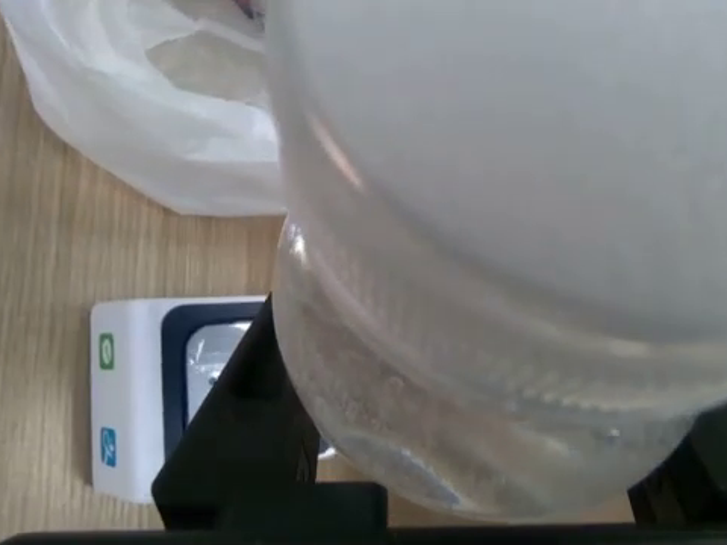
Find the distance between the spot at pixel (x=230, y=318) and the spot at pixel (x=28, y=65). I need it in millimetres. About 144 millimetres, straight-line.
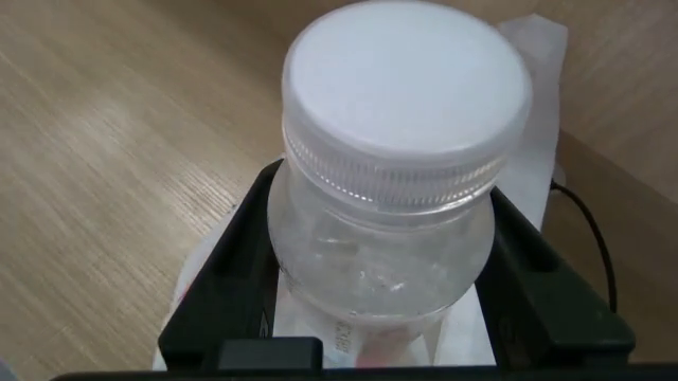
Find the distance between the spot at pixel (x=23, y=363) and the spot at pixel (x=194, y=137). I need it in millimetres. About 189 millimetres, straight-line.
